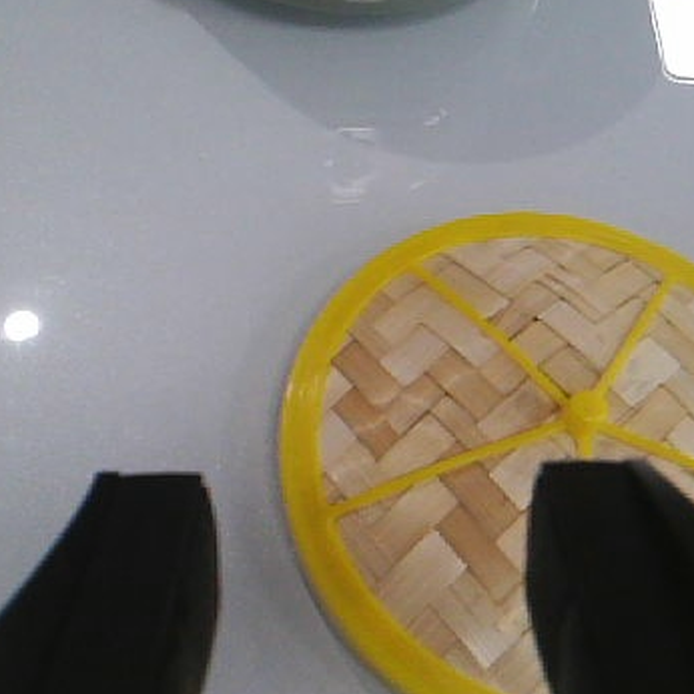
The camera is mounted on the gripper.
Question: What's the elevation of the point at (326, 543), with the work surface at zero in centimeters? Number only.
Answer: 2.0

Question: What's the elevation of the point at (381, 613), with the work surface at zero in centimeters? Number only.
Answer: 2.3

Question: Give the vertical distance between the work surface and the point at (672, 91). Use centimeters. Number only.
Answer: 0.0

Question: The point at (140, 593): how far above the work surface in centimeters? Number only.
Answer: 28.2

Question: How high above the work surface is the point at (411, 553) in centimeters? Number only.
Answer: 2.6

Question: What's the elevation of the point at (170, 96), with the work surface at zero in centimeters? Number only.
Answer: 0.0

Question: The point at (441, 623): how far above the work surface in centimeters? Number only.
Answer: 2.4

